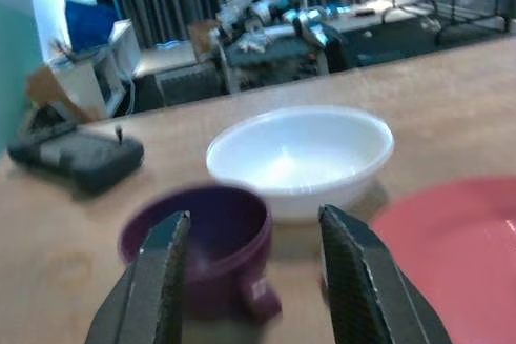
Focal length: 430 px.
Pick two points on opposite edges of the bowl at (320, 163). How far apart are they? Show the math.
Physical span ≈ 14.2 cm
Edge pixels: (207, 163), (384, 163)
Apparent span = 384 - 207 = 177 px
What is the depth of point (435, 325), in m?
0.068
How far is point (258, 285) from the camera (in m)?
0.234
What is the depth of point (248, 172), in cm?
39.4
